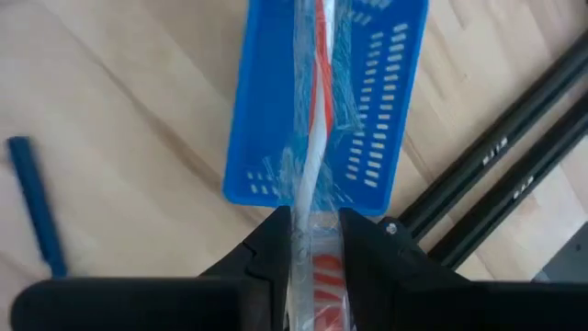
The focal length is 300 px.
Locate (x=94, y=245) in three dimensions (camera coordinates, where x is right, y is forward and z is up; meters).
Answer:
(-0.144, 0.216, -0.057)

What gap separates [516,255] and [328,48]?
33.9 centimetres

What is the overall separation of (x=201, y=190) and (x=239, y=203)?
0.202ft

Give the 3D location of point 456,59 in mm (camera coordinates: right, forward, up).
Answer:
(150, 271, 98)

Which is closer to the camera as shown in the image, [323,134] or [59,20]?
[323,134]

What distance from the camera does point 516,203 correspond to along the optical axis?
29.3 centimetres

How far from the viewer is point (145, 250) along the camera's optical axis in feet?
0.741

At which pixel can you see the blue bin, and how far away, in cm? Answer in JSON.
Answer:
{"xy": [267, 101], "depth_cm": 23.0}

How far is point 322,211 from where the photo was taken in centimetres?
10.9

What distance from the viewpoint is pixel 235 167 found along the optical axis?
0.179 m

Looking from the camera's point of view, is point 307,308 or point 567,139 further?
point 567,139

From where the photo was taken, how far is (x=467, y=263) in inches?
11.87

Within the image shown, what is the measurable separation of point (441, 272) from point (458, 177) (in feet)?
0.807

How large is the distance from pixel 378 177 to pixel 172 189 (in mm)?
153

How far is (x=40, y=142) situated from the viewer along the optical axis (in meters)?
0.198

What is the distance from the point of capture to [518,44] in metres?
0.286

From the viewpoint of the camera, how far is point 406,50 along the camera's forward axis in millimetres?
202

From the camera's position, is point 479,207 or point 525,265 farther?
point 525,265
